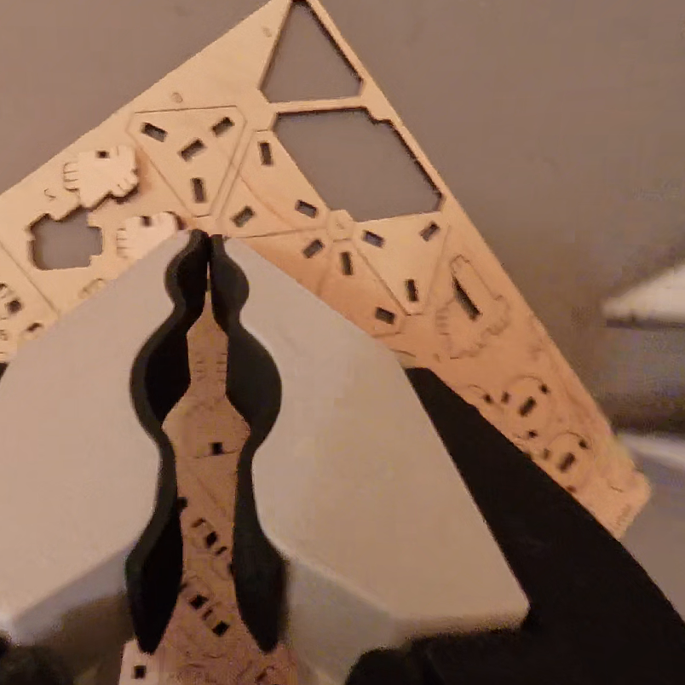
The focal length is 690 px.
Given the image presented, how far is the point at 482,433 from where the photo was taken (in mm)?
91

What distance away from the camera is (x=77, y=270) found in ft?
0.496

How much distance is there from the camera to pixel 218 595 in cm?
17.0

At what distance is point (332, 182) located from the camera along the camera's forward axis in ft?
0.600

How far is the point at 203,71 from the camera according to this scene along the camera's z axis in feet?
0.542

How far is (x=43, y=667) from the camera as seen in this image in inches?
2.26

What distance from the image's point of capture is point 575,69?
8.64 inches
